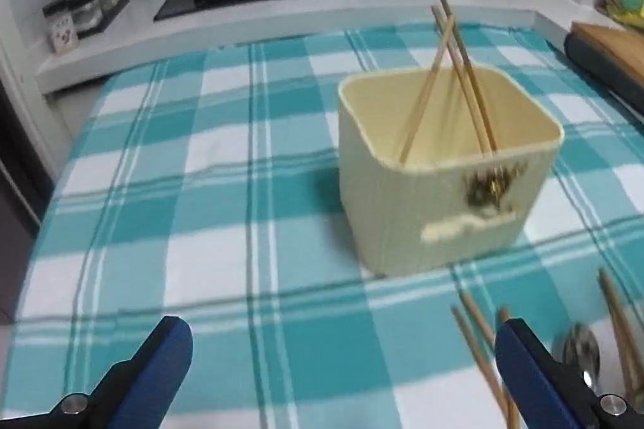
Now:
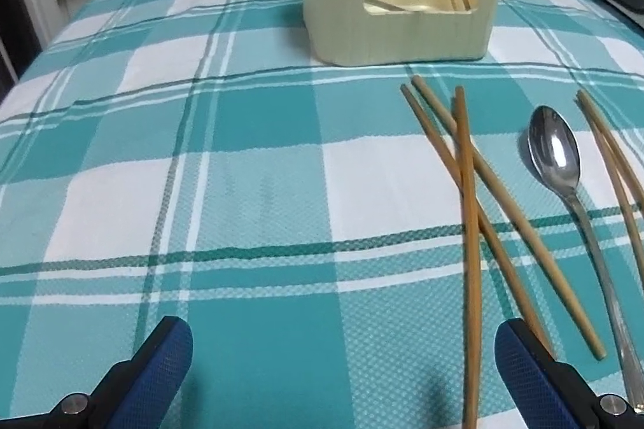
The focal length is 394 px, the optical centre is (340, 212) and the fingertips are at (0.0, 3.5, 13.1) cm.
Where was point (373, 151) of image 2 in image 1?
[436, 392]
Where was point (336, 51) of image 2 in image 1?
[387, 265]
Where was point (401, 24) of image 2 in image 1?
[451, 239]
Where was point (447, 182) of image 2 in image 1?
[496, 418]
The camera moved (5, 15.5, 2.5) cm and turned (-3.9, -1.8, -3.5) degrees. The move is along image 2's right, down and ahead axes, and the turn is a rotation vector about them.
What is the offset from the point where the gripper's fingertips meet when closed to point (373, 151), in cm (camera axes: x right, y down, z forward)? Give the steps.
Match in image 1: (436, 392)
Lens distortion: too large to triangulate
Depth ~ 24.0 cm
Right of the camera = (x - centre x) * depth / focal length = (373 - 340) * 24.0 / 394 = 2.0 cm
Down from the camera = (y - centre y) * depth / focal length = (151 - 212) * 24.0 / 394 = -3.7 cm
Offset = (right, down, depth) - fingertips = (2.0, -3.7, 24.0) - (0.0, 3.5, 13.1) = (2.0, -7.2, 10.9) cm
Between the fingers? no
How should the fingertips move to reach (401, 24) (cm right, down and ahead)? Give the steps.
Match in image 1: (451, 239)
Lens distortion: too large to triangulate
Depth ~ 28.0 cm
Right of the camera ~ 4.7 cm
Down from the camera ~ -14.7 cm
Offset = (right, down, depth) - fingertips = (4.7, -14.7, 28.0) - (0.0, 3.5, 13.1) = (4.7, -18.2, 14.9) cm
Between the fingers? no
